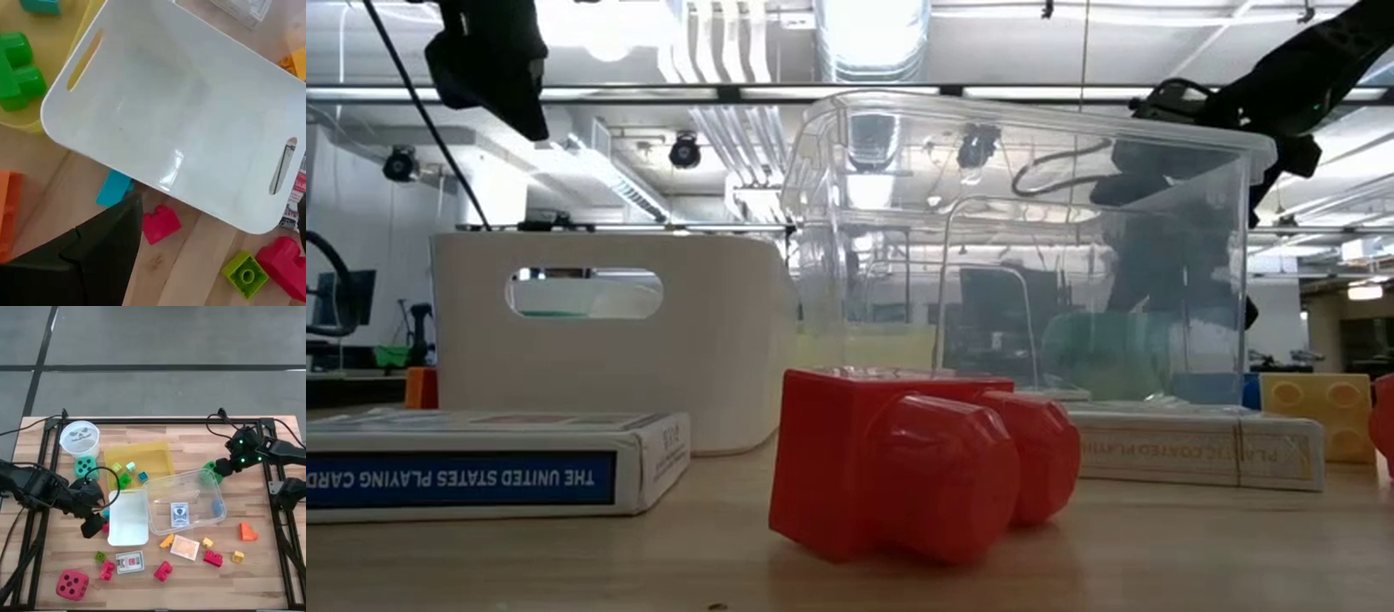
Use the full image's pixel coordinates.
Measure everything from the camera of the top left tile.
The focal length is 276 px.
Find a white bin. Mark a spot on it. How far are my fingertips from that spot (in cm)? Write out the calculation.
Where the fingertips would meet: at (219, 203), depth: about 11.0 cm
White bin: at (184, 110), depth: about 29.2 cm
Forward = object depth - fingertip depth = 29.2 - 11.0 = 18.2 cm
Right of the fingertips: about -2.0 cm
Down from the fingertips: about -6.6 cm
Total distance = sqrt(forward^2 + right^2 + down^2) = sqrt(18.2^2 + (-2.0)^2 + (-6.6)^2) = 19.5 cm
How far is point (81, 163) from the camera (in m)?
0.261
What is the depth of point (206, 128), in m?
0.295
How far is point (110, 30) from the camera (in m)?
0.234
